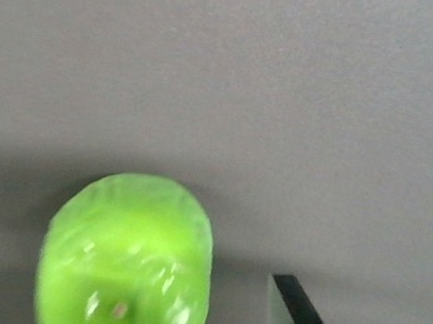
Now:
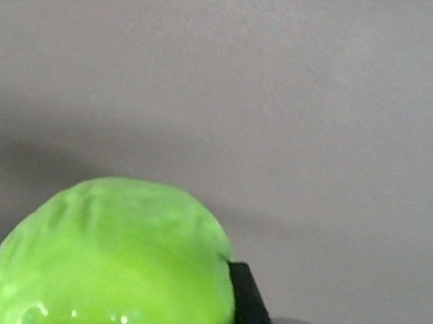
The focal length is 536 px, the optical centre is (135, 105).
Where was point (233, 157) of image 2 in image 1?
[255, 76]
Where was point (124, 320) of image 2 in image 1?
moved
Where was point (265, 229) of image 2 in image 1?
[313, 173]
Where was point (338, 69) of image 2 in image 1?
out of view
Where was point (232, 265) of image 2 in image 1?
on the gripper
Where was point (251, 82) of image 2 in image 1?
out of view
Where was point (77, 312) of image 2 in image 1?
moved
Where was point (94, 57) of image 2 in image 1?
out of view
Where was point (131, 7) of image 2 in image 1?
out of view
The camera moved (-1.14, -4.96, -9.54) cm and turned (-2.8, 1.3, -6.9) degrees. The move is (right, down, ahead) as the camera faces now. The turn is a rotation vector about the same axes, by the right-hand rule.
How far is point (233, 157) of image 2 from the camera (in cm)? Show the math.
Match in image 1: (255, 76)
Lens distortion: small
With the camera's turn undone = (255, 76) rotated by (2.8, -1.3, 6.9) degrees = (247, 64)
Shift in y = 64 - 157 = -93 px
Pixels from centre = 64 - 105 = -41 px
Depth = (focal length * move down - pixels from centre * move ahead) / shift = (536 * (-4.96) - (-41) * (-9.54)) / (-93) = (-2658.56 - 391.14) / (-93) = -3049.7 / (-93) = 32.8 cm
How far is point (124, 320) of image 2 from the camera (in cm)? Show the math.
Match in image 1: it moved, so can't triangulate
Estimated depth: about 11.1 cm
